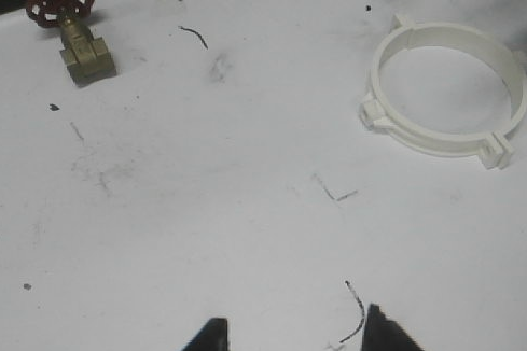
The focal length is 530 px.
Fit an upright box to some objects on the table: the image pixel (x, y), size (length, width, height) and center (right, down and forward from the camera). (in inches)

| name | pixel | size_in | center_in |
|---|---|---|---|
| brass valve | [84, 56] | [2.1, 1.3, 1.0] | [-5.4, -3.8, 17.2] |

